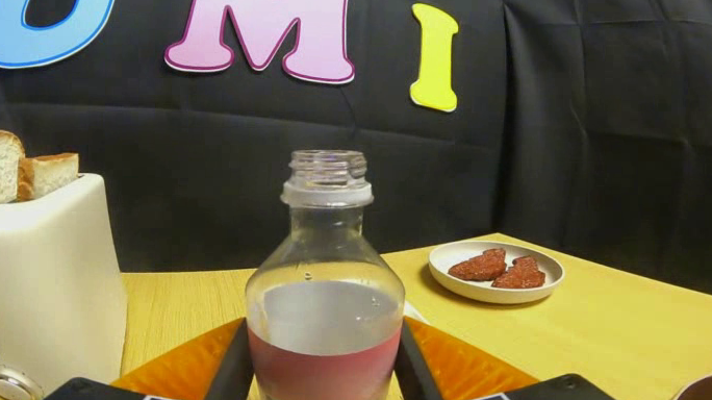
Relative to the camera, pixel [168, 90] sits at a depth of 16.5 inches.
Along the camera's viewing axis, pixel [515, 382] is 3.3 inches out.
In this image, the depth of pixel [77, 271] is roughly 5.6 inches.
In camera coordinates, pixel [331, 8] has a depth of 21.7 inches.
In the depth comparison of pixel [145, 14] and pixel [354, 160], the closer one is pixel [354, 160].
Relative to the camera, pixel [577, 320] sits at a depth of 12.5 inches.
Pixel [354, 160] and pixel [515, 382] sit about 3.9 inches from each other.
